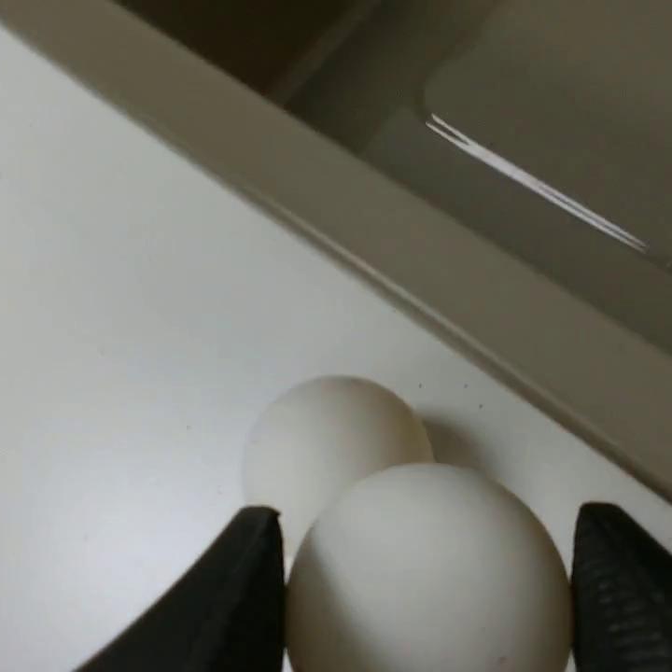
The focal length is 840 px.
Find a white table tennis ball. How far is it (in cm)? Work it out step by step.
Pixel: (428, 591)
Endpoints: (293, 568), (564, 568)
Size in the image = 564 - 293 = 271 px
True size ≈ 3.6 cm
Distance = focal length * true size / size in the image = 840 * 3.6 / 271 = 11.2 cm
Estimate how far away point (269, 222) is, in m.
0.233
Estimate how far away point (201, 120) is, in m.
0.129
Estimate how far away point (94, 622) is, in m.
0.198
